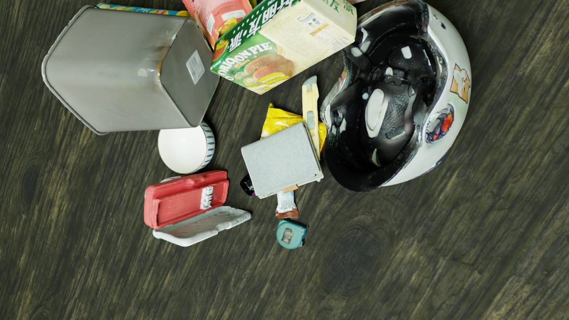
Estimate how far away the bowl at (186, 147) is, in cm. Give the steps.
Edges: (157, 146), (215, 146)
True size parallel to the image plane ≈ 11.5 cm
Size in the image = 215 - 157 = 58 px
Focal length ≈ 410 px
Distance from the camera = focal length * true size / size in the image = 410 * 11.5 / 58 = 81.3 cm
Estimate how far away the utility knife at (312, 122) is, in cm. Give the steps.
Edges: (314, 75), (316, 156)
True size parallel to the image plane ≈ 14.0 cm
Size in the image = sqrt((316 - 314)^2 + (156 - 75)^2) = 81 px
Distance from the camera = focal length * true size / size in the image = 410 * 14.0 / 81 = 70.9 cm
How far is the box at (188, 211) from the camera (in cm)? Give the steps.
Edges: (144, 221), (228, 184)
True size parallel to the image plane ≈ 16.6 cm
Size in the image = sqrt((228 - 144)^2 + (221 - 184)^2) = 92 px
Distance from the camera = focal length * true size / size in the image = 410 * 16.6 / 92 = 74.0 cm
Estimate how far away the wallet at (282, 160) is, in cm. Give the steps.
Edges: (247, 171), (315, 149)
True size parallel to the image plane ≈ 12.5 cm
Size in the image = sqrt((315 - 247)^2 + (171 - 149)^2) = 71 px
Distance from the camera = focal length * true size / size in the image = 410 * 12.5 / 71 = 72.2 cm
